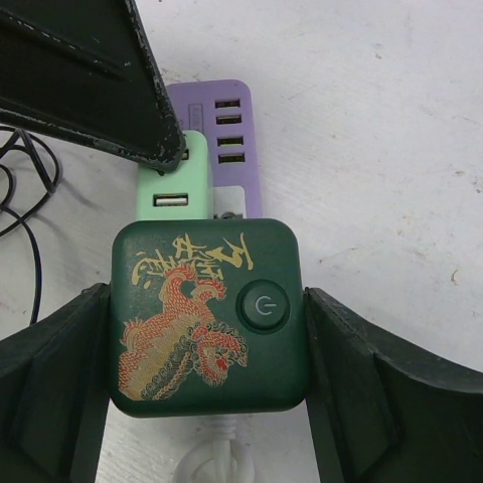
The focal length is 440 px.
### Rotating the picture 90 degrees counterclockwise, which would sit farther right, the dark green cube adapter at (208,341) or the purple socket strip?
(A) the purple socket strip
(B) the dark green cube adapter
B

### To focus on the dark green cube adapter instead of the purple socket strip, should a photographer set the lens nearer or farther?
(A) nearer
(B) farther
A

